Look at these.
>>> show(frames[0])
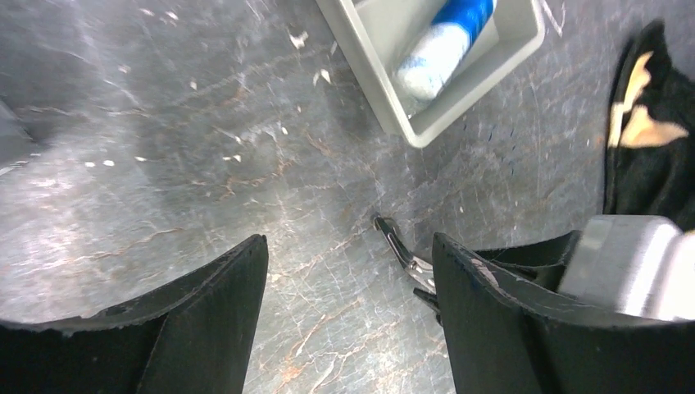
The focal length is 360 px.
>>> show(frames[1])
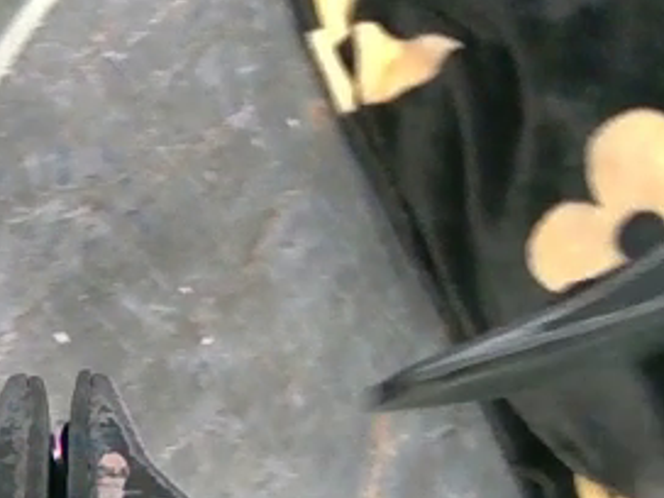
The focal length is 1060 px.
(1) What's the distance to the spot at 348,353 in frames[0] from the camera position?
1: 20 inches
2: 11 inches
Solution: 2
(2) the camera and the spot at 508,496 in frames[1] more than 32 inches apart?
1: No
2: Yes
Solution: 1
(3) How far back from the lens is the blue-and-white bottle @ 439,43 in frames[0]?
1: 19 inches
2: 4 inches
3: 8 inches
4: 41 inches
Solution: 3
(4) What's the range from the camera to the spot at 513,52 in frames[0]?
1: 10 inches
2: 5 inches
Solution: 1
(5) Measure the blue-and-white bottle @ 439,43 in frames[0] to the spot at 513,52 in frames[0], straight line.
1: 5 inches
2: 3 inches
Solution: 2
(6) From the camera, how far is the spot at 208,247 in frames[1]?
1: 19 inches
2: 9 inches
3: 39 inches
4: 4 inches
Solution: 1
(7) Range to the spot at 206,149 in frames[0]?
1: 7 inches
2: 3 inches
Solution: 1
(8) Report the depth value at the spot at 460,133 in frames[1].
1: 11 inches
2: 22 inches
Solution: 2
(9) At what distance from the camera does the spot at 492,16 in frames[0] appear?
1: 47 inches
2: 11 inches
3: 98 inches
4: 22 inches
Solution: 2
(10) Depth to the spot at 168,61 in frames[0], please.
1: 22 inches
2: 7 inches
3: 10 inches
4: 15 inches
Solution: 2
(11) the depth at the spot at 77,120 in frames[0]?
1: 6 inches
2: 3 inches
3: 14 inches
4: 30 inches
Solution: 1
